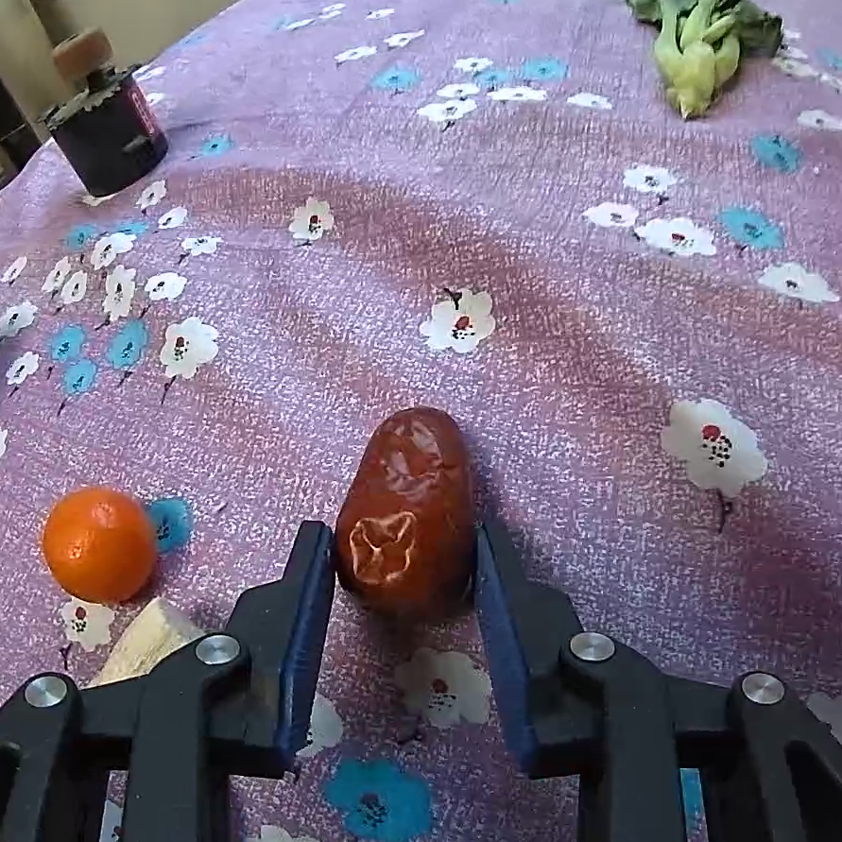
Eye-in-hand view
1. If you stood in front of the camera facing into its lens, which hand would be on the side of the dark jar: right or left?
Right
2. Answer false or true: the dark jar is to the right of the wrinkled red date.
False
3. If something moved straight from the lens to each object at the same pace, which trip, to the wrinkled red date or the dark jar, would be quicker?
The wrinkled red date
